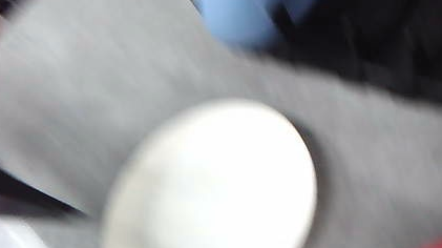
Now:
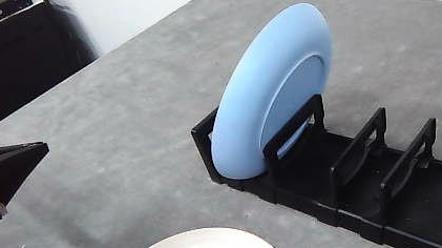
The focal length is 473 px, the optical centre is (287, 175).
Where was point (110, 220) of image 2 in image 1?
[130, 102]
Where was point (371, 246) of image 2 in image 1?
[402, 106]
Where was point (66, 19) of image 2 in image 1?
out of view
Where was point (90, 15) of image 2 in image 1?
out of view
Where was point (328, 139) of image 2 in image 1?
out of view
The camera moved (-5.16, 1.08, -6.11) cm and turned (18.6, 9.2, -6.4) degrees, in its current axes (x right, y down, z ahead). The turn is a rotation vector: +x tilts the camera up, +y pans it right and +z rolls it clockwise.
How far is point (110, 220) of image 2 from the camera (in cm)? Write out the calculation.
Same point in image 1: (130, 102)
Lens distortion: small
Without the rotation = (130, 102) rotated by (-18.6, -9.2, 6.4) degrees = (42, 234)
Disparity in x = 42 - 110 = -68 px
Pixels from centre = 42 - 287 = -245 px
Depth = (focal length · move right - pixels from centre · move ahead) / disparity = (473 · (-5.16) - (-245) · (-6.11)) / (-68) = (-2440.68 - 1496.95) / (-68) = -3937.63 / (-68) = 57.9 cm
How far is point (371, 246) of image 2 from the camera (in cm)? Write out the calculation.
Same point in image 1: (402, 106)
Lens distortion: small
Without the rotation = (402, 106) rotated by (-18.6, -9.2, 6.4) degrees = (322, 270)
Disparity in x = 322 - 371 = -49 px
Pixels from centre = 322 - 287 = 35 px
Depth = (focal length · move right - pixels from centre · move ahead) / disparity = (473 · (-5.16) - 35 · (-6.11)) / (-49) = (-2440.68 - (-213.85)) / (-49) = -2226.83 / (-49) = 45.4 cm
